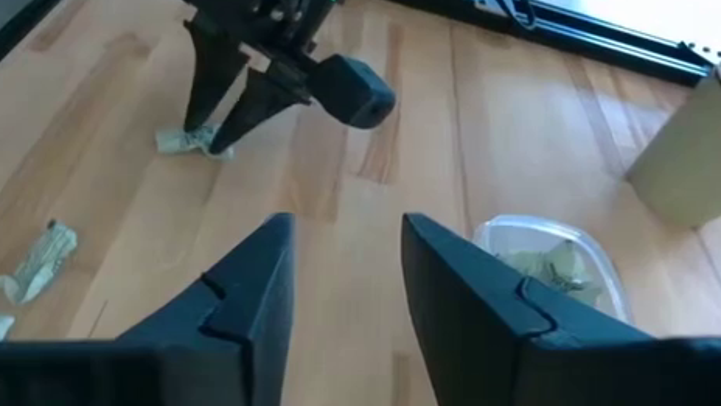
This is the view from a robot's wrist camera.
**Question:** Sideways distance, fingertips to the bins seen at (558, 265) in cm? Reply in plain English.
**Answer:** For the bins seen at (558, 265): 13.4 centimetres to the right.

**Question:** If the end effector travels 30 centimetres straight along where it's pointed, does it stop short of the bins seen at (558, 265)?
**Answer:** No.

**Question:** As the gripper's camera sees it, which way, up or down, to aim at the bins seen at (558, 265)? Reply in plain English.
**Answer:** Shift down, then it points at the bins seen at (558, 265).

